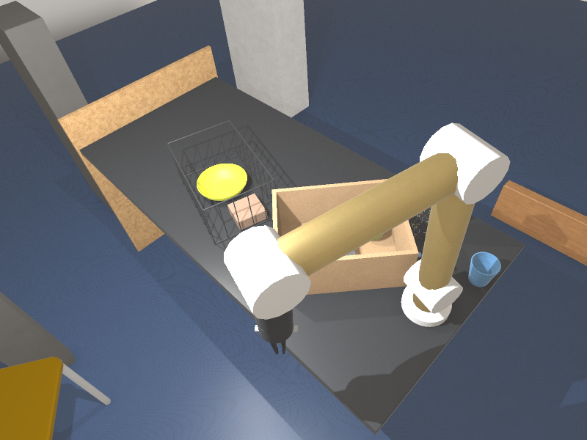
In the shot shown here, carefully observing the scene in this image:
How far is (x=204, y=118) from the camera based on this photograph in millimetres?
1909

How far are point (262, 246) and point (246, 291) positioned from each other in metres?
0.074

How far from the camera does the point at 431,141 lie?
755 mm

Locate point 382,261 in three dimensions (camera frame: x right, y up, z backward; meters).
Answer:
(0.250, -0.116, -1.145)

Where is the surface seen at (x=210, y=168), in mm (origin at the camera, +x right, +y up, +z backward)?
(-324, 203, -1605)

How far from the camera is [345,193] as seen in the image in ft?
4.407

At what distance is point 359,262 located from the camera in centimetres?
114.4

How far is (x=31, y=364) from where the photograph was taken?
1498 millimetres

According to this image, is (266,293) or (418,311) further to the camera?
(418,311)

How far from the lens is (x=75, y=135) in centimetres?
177.6

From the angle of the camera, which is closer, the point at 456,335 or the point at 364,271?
the point at 364,271

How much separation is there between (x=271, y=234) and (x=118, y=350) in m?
1.671

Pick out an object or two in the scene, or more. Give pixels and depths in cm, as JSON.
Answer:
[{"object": "cup", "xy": [483, 266], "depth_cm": 124.4}, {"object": "box", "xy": [246, 213], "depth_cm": 144.1}, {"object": "bowl", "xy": [221, 182], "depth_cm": 161.1}]

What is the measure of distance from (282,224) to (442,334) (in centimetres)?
62.5

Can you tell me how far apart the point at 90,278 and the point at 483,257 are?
2.028 m

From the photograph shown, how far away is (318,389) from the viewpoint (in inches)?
71.30

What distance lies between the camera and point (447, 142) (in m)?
0.736

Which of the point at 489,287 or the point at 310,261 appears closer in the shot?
the point at 310,261
